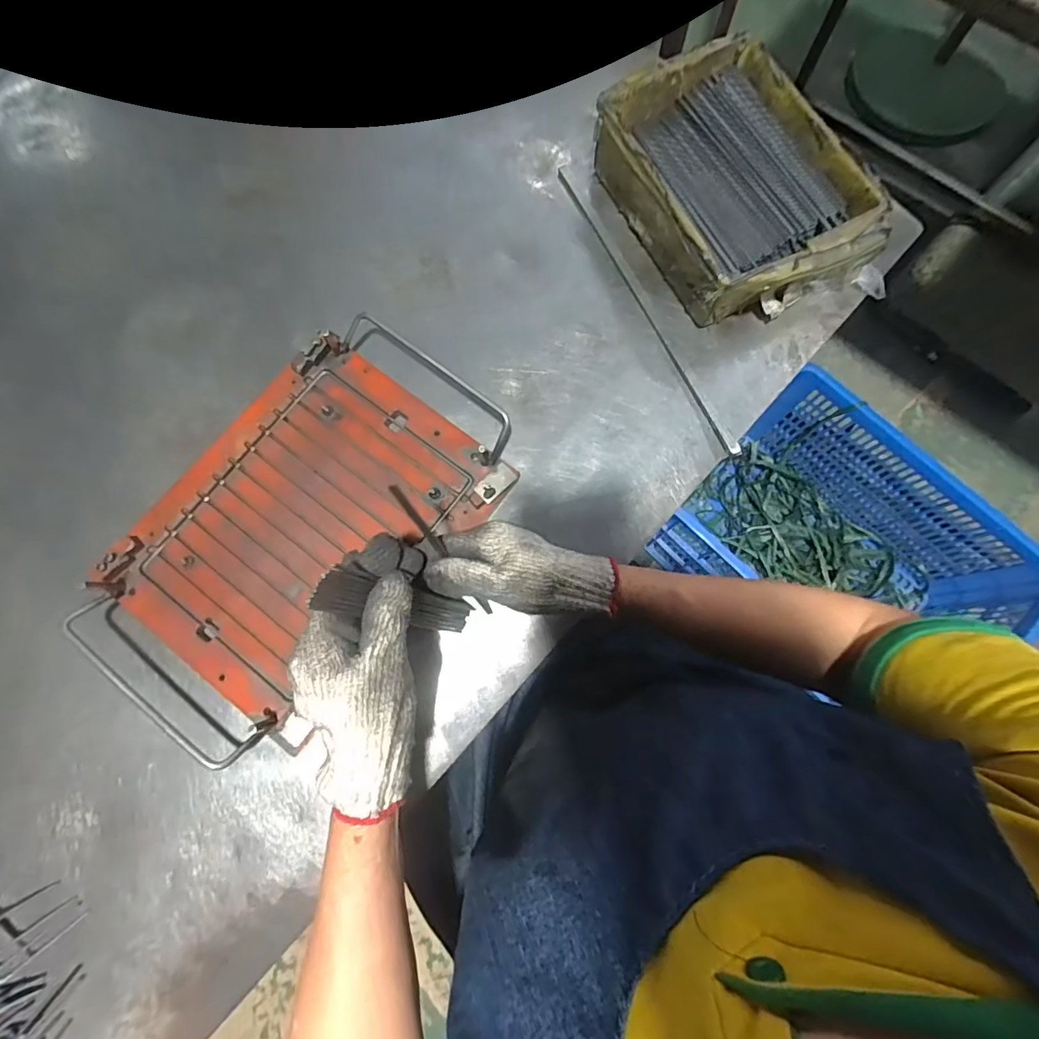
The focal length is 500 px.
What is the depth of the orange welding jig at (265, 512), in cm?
45.2
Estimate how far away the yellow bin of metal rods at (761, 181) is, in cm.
49.7
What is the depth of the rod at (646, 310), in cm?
51.3
